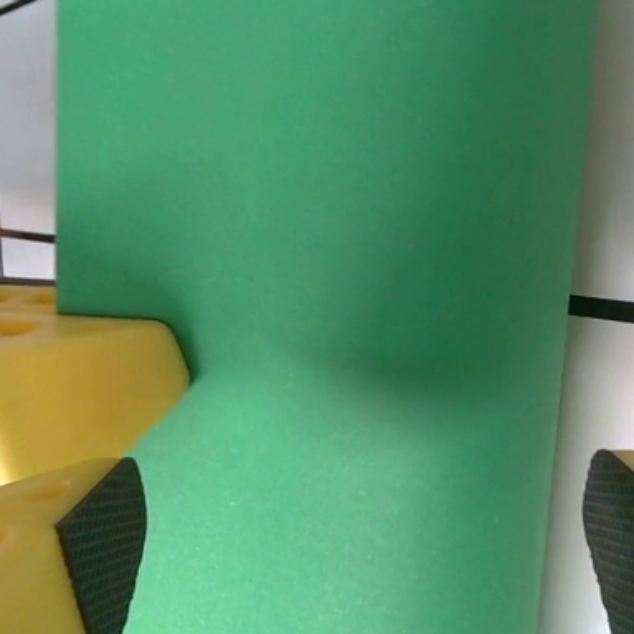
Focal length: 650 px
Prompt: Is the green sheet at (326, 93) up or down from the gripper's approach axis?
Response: Up

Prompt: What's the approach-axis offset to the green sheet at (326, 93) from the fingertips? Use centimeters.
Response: About 4.2 centimeters

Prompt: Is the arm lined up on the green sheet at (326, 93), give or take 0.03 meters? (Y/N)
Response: N

